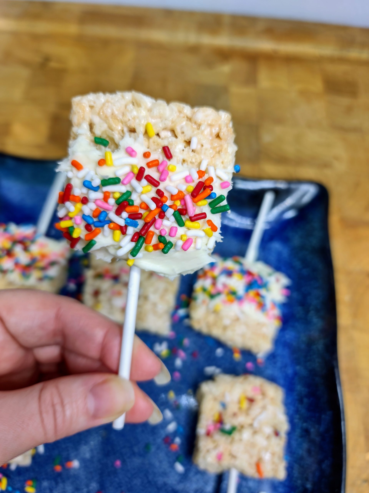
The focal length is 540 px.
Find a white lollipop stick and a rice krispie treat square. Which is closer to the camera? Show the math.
White lollipop stick: at (129, 333), depth ≈ 20.6 cm
Rice krispie treat square: at (241, 426), depth ≈ 24.5 cm
Comparison: 20.6 < 24.5
Answer: white lollipop stick
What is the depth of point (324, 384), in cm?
26.1
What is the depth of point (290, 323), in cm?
28.5
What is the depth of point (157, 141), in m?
0.188
